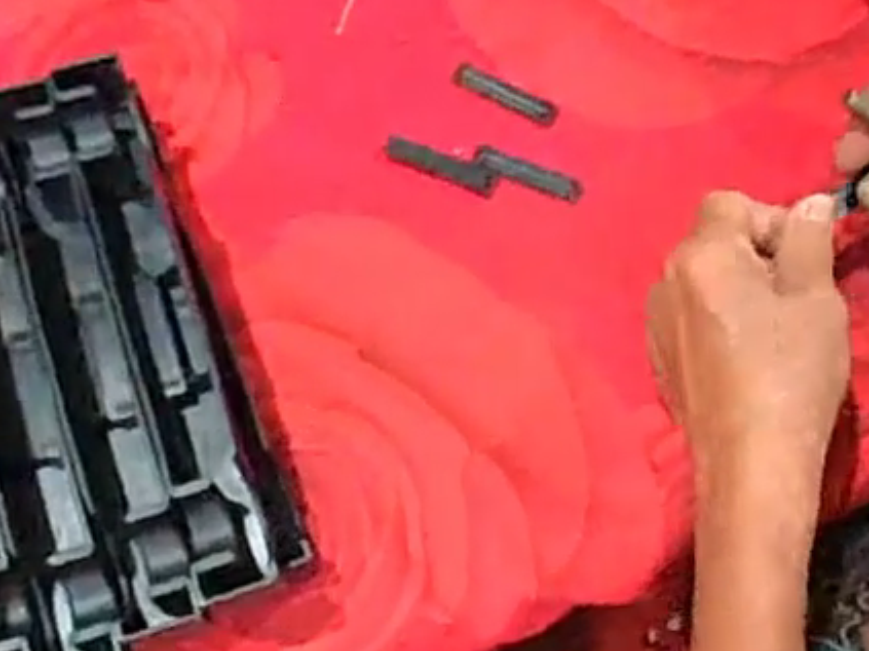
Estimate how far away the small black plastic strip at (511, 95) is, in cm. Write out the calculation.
Edge pixels: (454, 71), (555, 120)
Real size ≈ 4.6 cm
Apparent size = √((555 − 454)² + (120 − 71)²) = 112 px
Focal length ≈ 1200 px
Depth = focal length × real size ÷ apparent size = 1200 × 4.6 ÷ 112 = 49.3 cm
